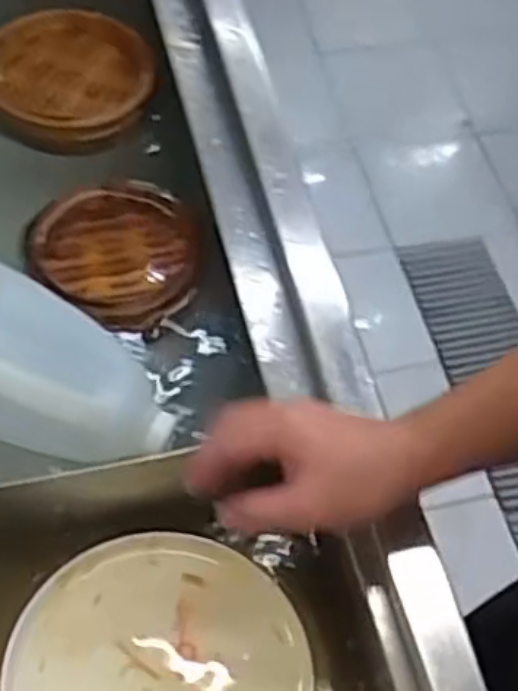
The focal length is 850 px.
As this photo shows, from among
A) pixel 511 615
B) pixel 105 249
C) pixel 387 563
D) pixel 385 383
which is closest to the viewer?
pixel 387 563

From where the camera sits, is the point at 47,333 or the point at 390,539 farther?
the point at 47,333

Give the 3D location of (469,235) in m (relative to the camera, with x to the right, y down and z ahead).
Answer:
(0.434, -0.222, 1.796)

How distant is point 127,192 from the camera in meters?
0.84

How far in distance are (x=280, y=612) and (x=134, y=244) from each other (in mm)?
373

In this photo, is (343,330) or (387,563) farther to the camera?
(343,330)

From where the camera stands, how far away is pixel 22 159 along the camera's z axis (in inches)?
35.28

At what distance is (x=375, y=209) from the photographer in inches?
71.47

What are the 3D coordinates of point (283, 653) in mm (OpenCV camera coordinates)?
(20, 248, 664)

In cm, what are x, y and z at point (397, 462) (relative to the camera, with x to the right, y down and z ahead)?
(8.1, 6.8, 49.3)

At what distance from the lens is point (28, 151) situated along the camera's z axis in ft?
2.93

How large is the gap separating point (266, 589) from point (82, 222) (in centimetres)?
38.5

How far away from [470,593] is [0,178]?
41.34 inches

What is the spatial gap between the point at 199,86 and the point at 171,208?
11.4 cm

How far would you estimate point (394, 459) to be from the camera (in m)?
0.49

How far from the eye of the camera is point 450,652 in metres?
0.51

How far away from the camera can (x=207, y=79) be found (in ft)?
2.63

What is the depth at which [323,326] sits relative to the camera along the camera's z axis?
2.102 ft

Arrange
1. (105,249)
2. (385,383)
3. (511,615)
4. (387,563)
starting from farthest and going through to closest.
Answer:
(385,383)
(105,249)
(511,615)
(387,563)

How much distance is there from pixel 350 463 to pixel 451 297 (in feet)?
4.41

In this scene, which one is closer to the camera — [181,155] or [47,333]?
[47,333]

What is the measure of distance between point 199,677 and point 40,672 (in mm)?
124

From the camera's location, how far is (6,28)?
0.93 metres
